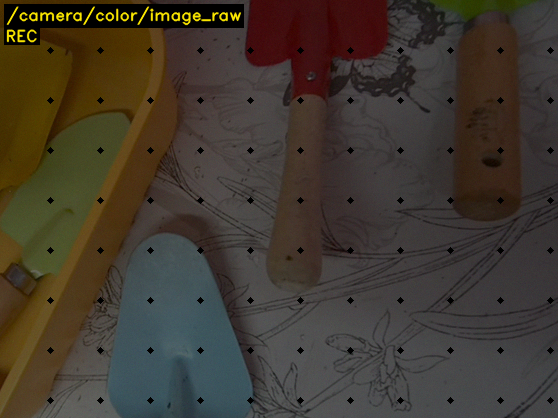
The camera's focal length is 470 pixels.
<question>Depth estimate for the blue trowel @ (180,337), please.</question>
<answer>23.2 centimetres</answer>
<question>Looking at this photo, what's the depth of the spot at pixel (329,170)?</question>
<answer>25.3 centimetres</answer>
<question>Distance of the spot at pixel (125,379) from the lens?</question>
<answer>22.7 centimetres</answer>
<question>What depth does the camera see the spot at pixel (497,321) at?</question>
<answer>23.4 centimetres</answer>
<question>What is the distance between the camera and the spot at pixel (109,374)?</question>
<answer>22.8 centimetres</answer>
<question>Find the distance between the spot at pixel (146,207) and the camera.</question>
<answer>25.6 centimetres</answer>
